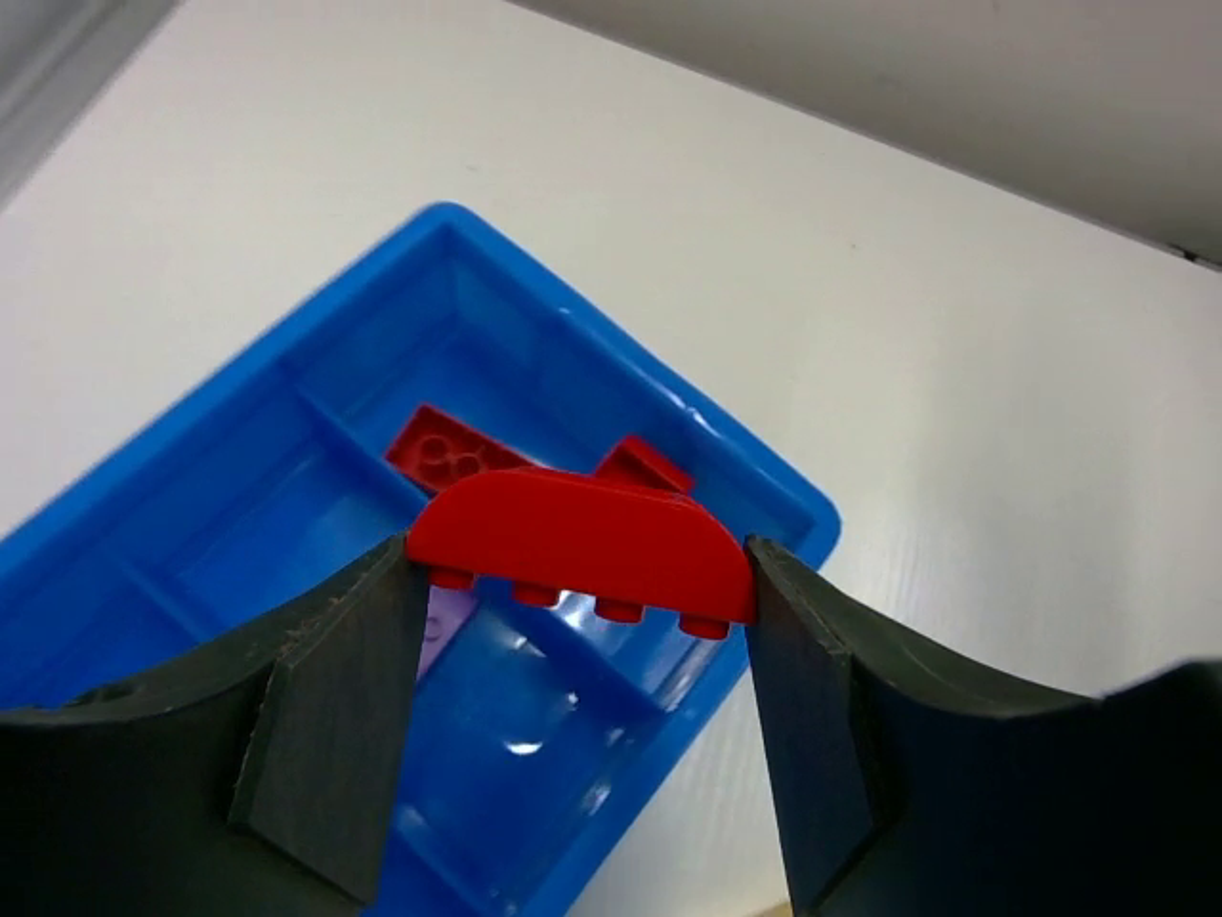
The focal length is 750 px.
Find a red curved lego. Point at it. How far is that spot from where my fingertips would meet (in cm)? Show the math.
Where the fingertips would meet: pixel (584, 553), depth ≈ 14.9 cm
Red curved lego: pixel (631, 545), depth ≈ 13.1 cm
Ahead = object depth − fingertip depth = 13.1 − 14.9 = -1.8 cm
Right of the fingertips ≈ 0.9 cm
Down from the fingertips ≈ -0.4 cm
Total distance = √(ahead² + right² + down²) = √((-1.8)² + 0.9² + (-0.4)²) = 2.1 cm
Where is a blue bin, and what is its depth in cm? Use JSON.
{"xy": [554, 717], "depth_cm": 30.0}
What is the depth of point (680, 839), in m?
0.295
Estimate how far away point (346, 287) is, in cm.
26.8
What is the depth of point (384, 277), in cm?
27.6
